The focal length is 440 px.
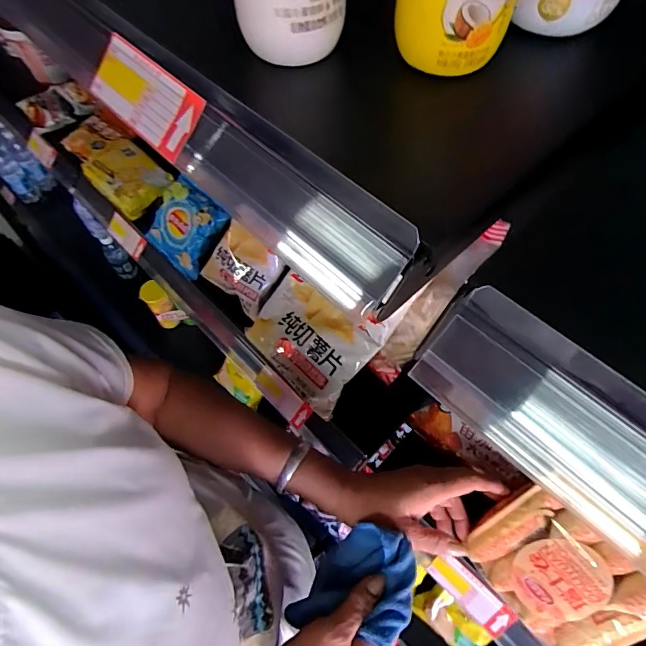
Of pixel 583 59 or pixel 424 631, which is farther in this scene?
pixel 424 631

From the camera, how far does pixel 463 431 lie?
19.26 inches

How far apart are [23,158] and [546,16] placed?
1.604m

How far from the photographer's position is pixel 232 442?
436 millimetres

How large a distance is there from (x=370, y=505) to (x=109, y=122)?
0.782 m

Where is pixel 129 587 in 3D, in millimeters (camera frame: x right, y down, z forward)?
(-110, 150, 248)

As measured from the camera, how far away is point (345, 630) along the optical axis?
1.130 ft

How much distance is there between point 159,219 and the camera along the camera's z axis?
0.658m

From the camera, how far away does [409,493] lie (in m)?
0.404

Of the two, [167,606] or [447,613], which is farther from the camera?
[447,613]

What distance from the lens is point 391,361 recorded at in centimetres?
56.2

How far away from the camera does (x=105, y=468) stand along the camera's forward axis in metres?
0.269

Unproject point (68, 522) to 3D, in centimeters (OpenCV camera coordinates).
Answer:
(-13.5, 10.6, 23.3)

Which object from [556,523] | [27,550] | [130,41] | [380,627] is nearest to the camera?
[27,550]

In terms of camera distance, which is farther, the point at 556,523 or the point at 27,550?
the point at 556,523

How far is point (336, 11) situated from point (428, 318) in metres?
0.350

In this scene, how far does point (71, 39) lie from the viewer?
28.8 cm

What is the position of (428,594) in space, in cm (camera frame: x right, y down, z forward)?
(21.7, 56.1, 90.7)

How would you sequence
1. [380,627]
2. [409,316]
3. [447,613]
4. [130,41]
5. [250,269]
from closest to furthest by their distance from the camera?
1. [130,41]
2. [380,627]
3. [409,316]
4. [250,269]
5. [447,613]

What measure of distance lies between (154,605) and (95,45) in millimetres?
346

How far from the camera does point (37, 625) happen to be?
19.6 cm

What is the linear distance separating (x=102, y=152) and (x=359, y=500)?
0.685 m

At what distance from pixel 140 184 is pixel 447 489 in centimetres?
61.1
